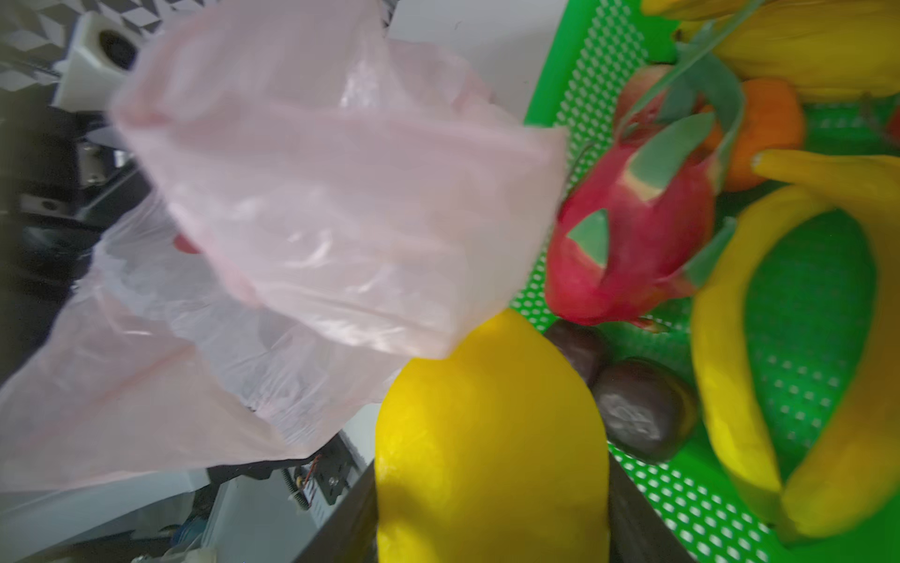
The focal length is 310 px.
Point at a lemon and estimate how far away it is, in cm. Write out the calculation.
Pixel: (491, 439)
Edges: (376, 436), (605, 436)
Apparent size = 605 - 376 = 229 px
Real size ≈ 5.4 cm
Depth = focal length · real size / apparent size = 310 · 5.4 / 229 = 7.3 cm
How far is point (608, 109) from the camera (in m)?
0.252
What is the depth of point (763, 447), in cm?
16.9
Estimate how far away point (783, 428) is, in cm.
18.3
